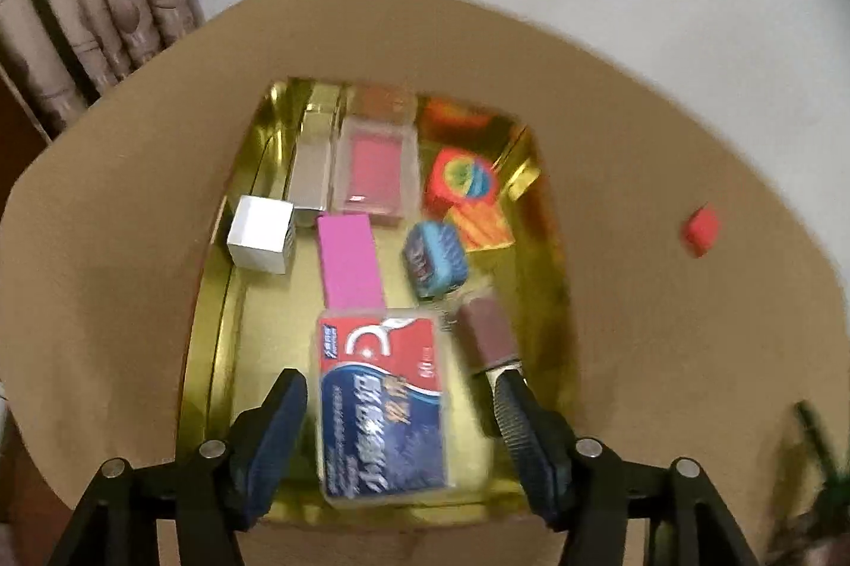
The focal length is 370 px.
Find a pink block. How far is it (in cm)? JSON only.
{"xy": [347, 261], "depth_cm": 18.2}
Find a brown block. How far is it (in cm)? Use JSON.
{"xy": [487, 333], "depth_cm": 17.8}
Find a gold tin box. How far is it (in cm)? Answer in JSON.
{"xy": [225, 318], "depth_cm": 17.1}
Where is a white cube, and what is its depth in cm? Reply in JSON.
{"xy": [261, 233], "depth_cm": 16.4}
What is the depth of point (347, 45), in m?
0.302
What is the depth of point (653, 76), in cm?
37.2
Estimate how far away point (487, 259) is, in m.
0.211
